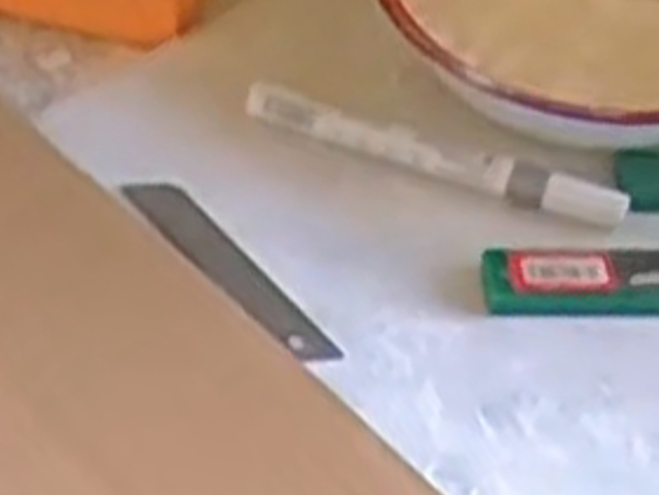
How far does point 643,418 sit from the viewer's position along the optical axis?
53.8cm

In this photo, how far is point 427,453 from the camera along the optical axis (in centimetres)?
52.9

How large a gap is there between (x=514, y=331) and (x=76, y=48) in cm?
22.1

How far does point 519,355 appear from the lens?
55.4 cm

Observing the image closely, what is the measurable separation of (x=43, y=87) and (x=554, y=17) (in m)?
0.197

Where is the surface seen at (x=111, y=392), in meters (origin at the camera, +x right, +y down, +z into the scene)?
(-0.069, 0.046, 0.530)

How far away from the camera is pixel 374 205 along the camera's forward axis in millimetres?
603

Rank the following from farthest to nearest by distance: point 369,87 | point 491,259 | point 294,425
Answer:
1. point 369,87
2. point 491,259
3. point 294,425

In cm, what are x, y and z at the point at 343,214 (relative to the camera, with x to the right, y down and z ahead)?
(0.5, -1.2, 60.0)

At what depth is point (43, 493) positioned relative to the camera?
1.621 ft

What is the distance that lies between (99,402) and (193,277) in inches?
2.51

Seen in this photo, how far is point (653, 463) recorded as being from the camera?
0.528 meters

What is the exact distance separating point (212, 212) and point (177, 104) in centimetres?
5.5

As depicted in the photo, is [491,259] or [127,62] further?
[127,62]

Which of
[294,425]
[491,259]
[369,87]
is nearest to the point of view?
[294,425]

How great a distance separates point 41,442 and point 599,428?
0.584 feet

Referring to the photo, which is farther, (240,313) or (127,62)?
(127,62)

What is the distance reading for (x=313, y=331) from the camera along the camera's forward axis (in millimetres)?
560

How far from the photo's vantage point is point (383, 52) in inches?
25.71

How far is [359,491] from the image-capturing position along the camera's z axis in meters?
0.507

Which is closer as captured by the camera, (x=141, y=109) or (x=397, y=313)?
(x=397, y=313)

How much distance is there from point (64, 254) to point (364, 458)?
5.11 inches

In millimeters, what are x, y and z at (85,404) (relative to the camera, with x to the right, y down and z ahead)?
(-77, 50, 525)
